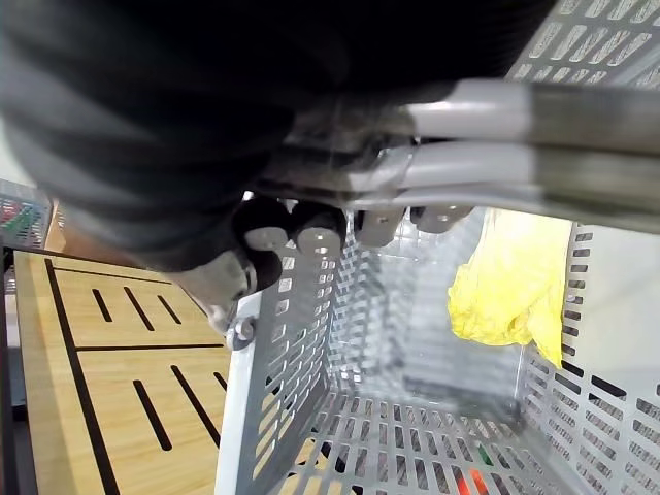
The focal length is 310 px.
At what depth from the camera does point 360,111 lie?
0.064m

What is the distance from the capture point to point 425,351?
33.1 centimetres

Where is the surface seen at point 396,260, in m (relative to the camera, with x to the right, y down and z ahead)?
(0.078, 0.002, 0.333)

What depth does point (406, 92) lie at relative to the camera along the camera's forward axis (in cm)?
6.1

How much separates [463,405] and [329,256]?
294 mm

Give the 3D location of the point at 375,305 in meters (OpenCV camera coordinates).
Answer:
(0.056, 0.050, 0.333)

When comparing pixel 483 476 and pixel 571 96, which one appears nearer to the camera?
pixel 571 96

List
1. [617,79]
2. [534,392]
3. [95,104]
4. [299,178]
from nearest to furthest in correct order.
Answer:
[95,104] → [299,178] → [617,79] → [534,392]

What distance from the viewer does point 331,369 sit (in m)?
0.334

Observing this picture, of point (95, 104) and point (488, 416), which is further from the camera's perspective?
point (488, 416)

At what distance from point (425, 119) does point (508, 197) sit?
0.025 metres

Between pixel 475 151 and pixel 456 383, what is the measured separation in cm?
31.6

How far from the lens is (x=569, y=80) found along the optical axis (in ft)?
0.675

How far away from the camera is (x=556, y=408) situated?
0.255 m

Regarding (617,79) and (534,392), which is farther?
(534,392)

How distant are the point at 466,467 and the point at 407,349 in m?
0.113

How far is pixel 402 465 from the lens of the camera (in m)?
0.236

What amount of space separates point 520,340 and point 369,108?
1.021 ft

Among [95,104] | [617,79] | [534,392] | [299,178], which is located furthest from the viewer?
[534,392]

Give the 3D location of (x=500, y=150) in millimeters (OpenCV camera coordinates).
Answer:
(34, -21, 61)

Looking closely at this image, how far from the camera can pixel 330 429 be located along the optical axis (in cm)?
26.4

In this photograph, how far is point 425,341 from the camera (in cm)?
33.2

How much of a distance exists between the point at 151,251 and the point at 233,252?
0.86 inches
